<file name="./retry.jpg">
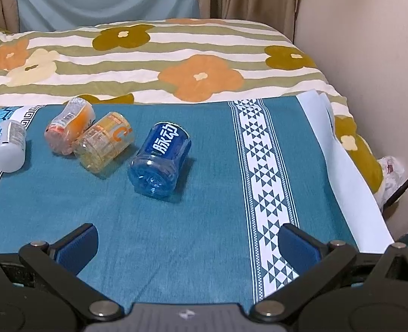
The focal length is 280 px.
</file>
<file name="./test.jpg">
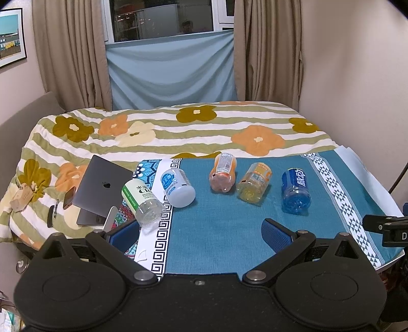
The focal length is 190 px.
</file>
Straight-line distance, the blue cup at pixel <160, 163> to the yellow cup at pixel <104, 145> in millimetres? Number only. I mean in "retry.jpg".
94

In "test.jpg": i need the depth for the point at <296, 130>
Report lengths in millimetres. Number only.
990

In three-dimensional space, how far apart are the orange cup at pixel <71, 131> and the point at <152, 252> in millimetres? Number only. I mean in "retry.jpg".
217

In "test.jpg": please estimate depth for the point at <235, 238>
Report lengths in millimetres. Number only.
345

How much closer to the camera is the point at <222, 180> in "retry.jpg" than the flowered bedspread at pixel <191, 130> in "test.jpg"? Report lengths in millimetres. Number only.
647

